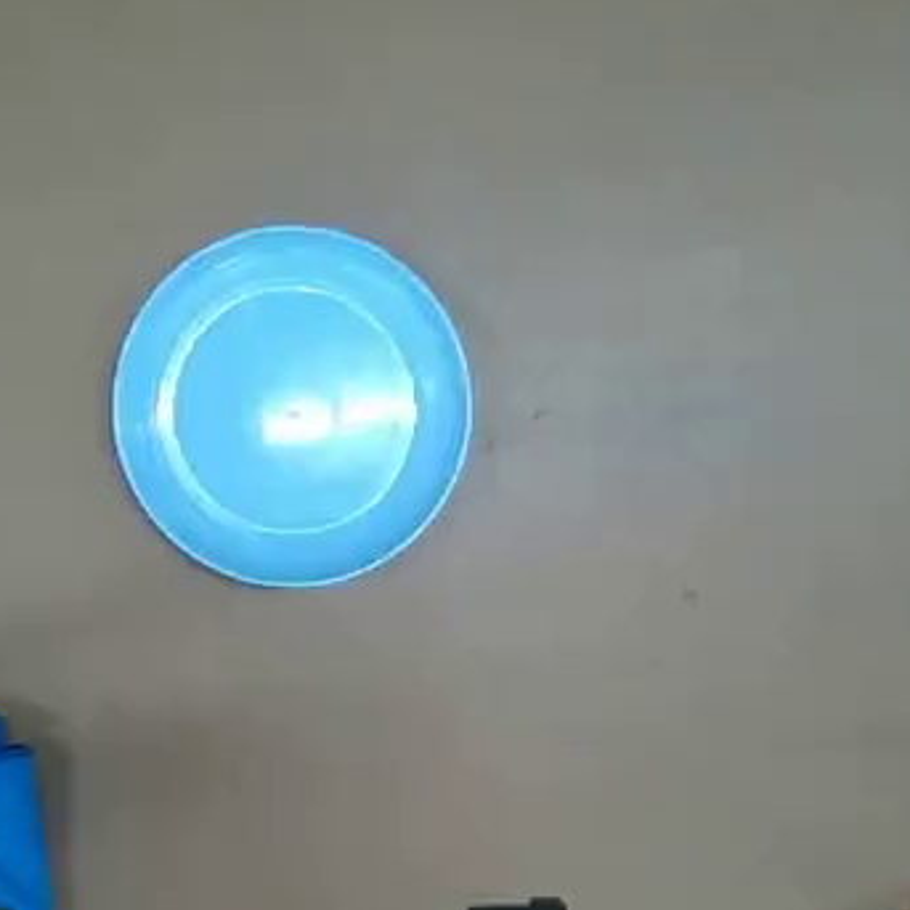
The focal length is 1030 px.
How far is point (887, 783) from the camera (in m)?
0.619
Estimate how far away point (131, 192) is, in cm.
57.5
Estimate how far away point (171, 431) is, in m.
0.581
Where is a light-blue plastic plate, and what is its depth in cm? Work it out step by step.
Position in the image: (290, 401)
Edge pixels: (291, 226), (291, 585)
Apparent span = 585 - 226 = 359 px
True span ≈ 19.7 cm
Depth = focal length · true span / apparent span = 1030 · 19.7 / 359 = 56.5 cm
